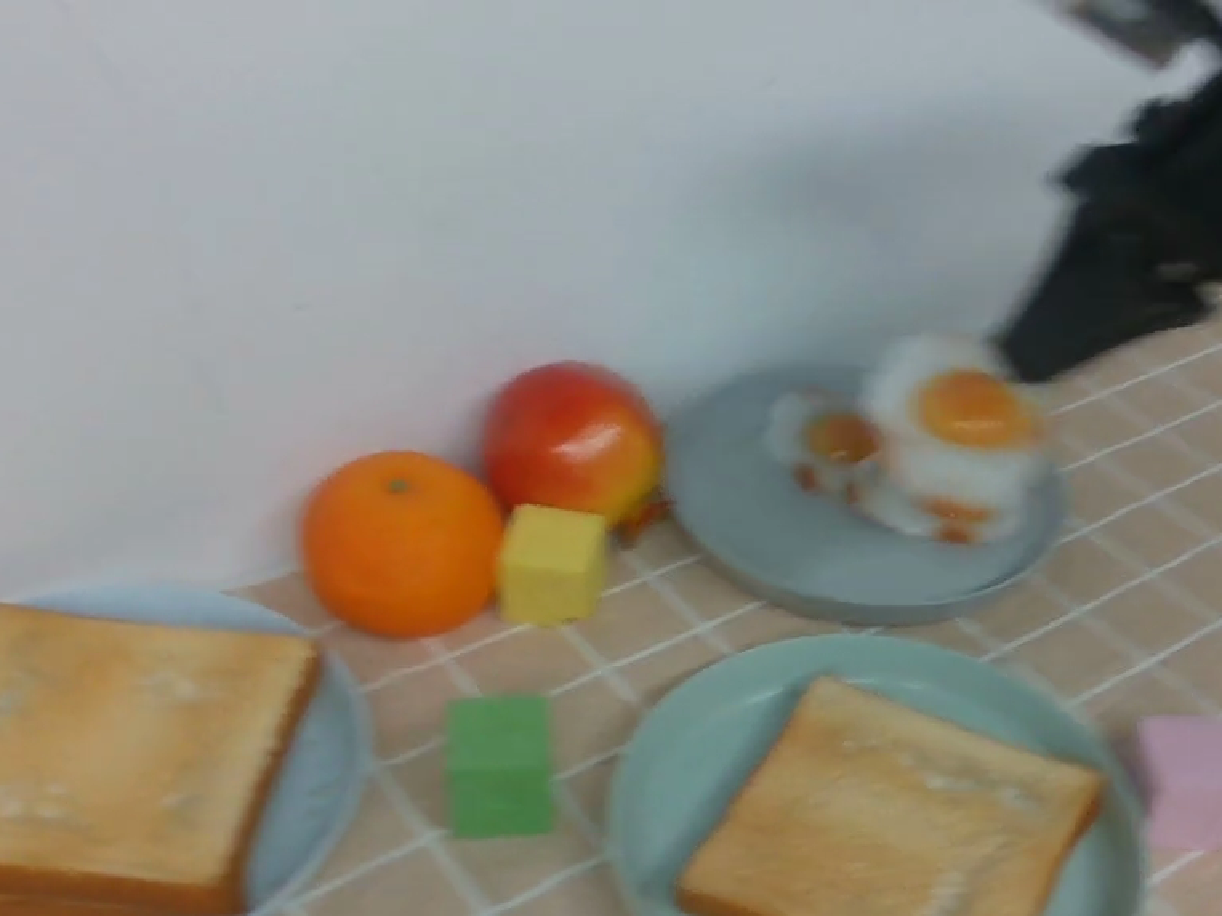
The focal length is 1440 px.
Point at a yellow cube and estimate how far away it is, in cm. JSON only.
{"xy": [554, 550], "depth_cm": 57.6}
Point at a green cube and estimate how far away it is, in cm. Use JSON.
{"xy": [497, 734], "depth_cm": 50.5}
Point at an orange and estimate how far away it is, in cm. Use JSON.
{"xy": [397, 518], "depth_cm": 55.3}
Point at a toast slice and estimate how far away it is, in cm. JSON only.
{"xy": [881, 854], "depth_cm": 49.7}
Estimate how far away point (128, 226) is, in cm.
48.2
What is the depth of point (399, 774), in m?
0.54
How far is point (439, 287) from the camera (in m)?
0.57
